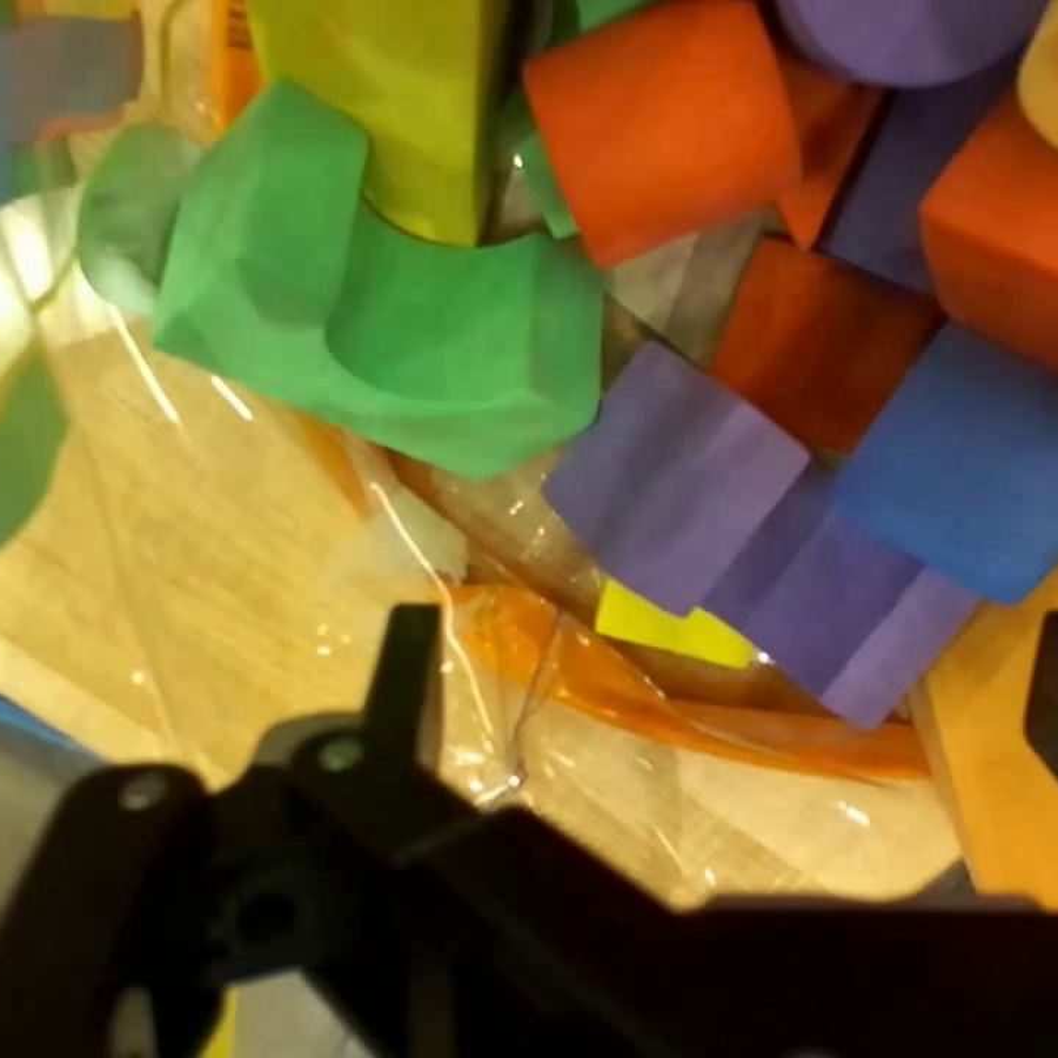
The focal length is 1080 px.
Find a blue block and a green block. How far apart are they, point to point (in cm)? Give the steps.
Blue block: at (988, 462), depth ≈ 17.8 cm
Green block: at (378, 338), depth ≈ 19.7 cm
Difference across the image ≈ 10.6 cm
Depth difference = 19.7 − 17.8 = 1.9 cm
Total distance = √(difference across the image² + depth difference²) = √(10.6² + 1.9²) = 10.8 cm
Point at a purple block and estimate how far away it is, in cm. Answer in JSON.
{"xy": [678, 478], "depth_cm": 18.1}
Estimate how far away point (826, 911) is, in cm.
9.4
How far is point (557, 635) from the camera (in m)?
0.258
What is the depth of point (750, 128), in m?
0.162
